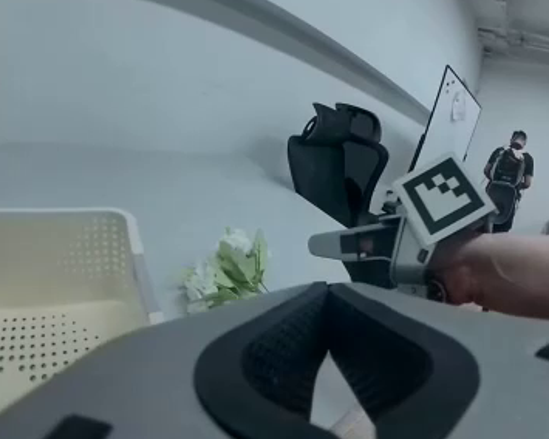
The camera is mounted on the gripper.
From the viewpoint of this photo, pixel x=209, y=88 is 99.1 cm away.
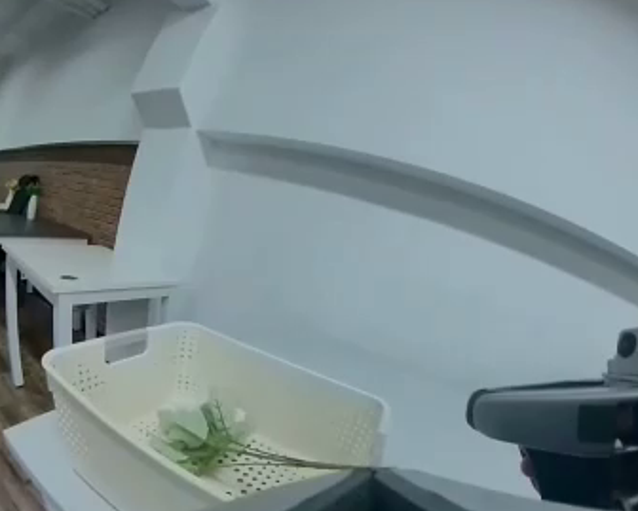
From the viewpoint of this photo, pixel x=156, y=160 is 144.2 cm away.
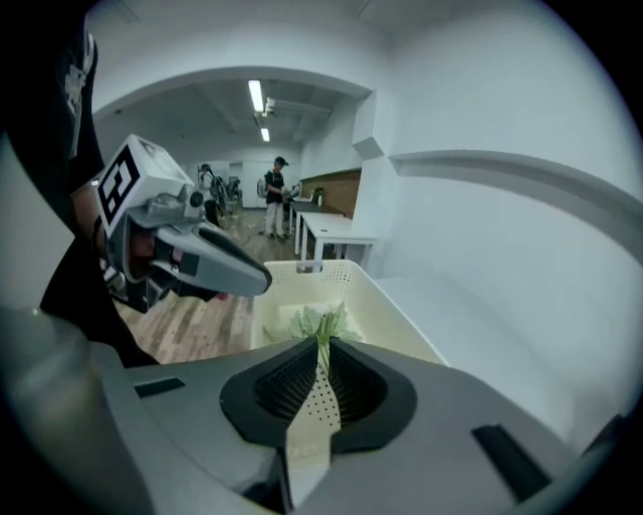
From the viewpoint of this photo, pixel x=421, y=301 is 52.0 cm away.
